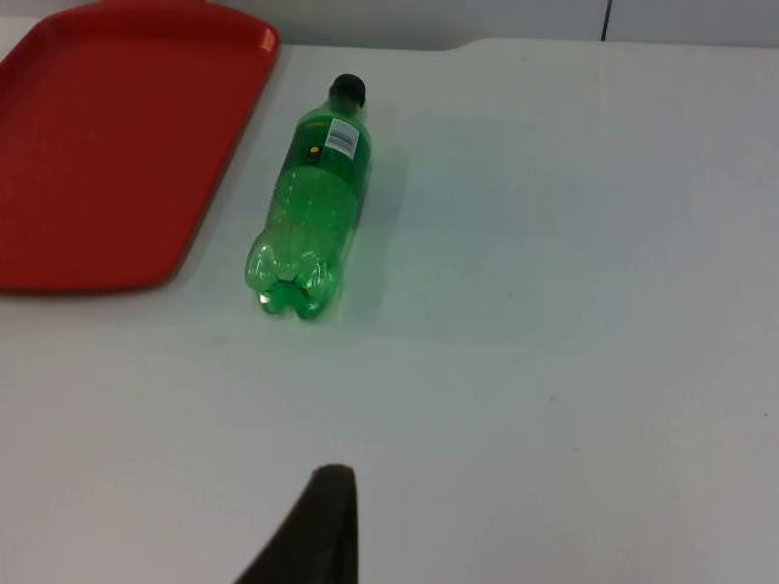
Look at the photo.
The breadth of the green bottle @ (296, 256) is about 6.1 cm.
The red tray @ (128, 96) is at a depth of 68.5 cm.
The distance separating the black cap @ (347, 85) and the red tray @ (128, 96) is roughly 21.3 cm.
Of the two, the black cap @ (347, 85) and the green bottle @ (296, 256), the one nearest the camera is the green bottle.
